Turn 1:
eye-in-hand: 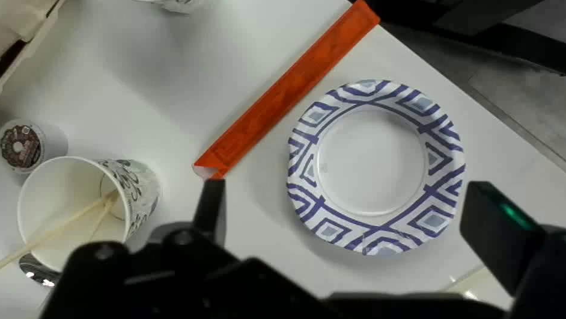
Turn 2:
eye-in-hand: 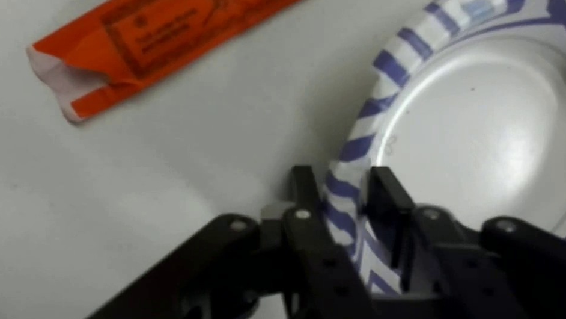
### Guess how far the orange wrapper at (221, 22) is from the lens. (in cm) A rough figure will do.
Around 15 centimetres.

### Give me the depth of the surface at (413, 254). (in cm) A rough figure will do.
Around 12 centimetres.

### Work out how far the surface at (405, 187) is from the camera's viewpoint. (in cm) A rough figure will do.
Around 17 centimetres.

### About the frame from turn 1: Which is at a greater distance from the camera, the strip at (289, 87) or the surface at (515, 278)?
The strip at (289, 87).

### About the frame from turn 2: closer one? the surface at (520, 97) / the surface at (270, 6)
The surface at (270, 6).

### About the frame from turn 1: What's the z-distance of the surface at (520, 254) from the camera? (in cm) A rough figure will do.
Around 13 centimetres.

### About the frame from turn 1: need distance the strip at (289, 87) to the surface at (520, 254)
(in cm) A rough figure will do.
Around 30 centimetres.

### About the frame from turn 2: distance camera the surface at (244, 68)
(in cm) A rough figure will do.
Around 16 centimetres.

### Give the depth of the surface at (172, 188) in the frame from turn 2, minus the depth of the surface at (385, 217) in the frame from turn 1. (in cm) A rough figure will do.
-24 centimetres.

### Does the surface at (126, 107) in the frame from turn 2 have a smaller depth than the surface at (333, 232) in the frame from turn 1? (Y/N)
Y.

